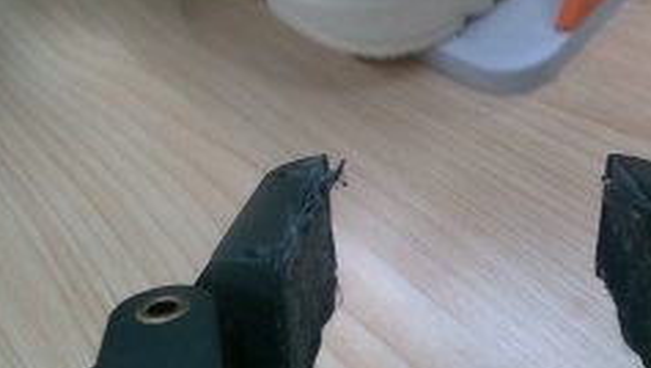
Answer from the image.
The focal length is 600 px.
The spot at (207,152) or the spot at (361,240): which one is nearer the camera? the spot at (361,240)
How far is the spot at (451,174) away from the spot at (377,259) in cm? 3.9 cm
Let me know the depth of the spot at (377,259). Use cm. The camera is 19.3 cm from the spot at (377,259).
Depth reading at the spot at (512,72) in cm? 20.5 cm from the camera.
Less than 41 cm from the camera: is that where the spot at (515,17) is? Yes
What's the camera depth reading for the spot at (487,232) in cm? I'd estimate 18.5 cm.
